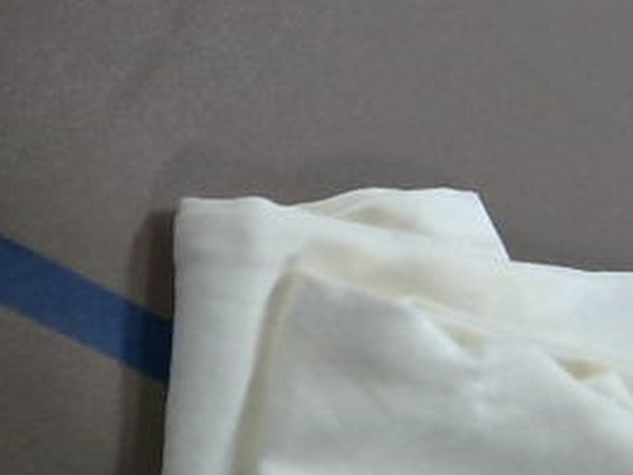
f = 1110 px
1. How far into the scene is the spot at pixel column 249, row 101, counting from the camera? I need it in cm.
around 20.4 centimetres
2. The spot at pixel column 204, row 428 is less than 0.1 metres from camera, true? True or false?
false
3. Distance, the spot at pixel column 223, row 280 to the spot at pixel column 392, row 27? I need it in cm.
around 7.2 centimetres
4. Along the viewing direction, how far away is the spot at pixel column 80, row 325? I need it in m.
around 0.178 metres
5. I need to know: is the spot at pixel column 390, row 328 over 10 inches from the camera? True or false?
false
